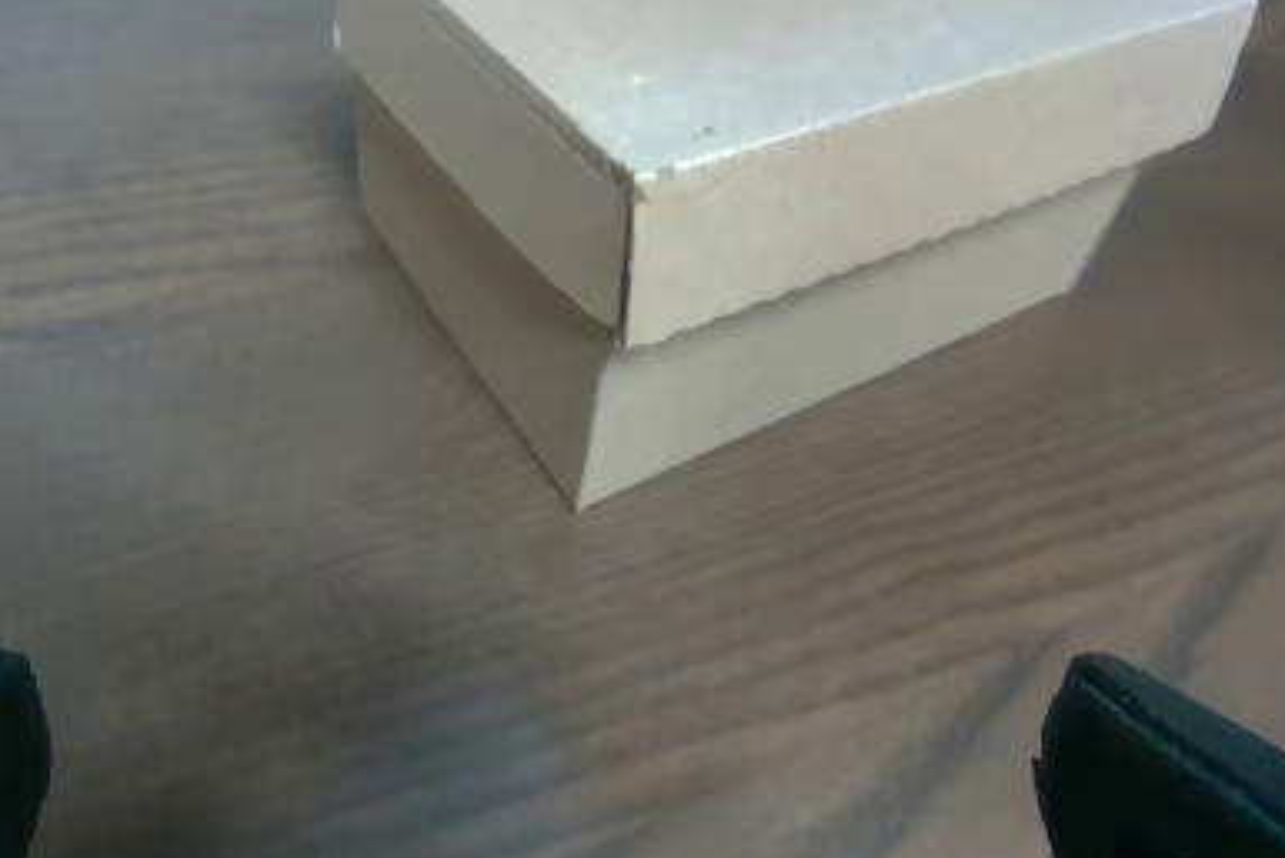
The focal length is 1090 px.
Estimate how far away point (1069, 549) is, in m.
0.278
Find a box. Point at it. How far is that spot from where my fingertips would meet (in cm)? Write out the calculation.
Where the fingertips would meet: pixel (524, 713), depth: about 9.5 cm
Box: pixel (782, 81), depth: about 22.6 cm
Ahead = object depth - fingertip depth = 22.6 - 9.5 = 13.1 cm
Right of the fingertips: about 5.3 cm
Down from the fingertips: about -8.5 cm
Distance = sqrt(ahead^2 + right^2 + down^2) = sqrt(13.1^2 + 5.3^2 + (-8.5)^2) = 16.5 cm
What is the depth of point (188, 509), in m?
0.266
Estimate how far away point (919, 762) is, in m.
0.235
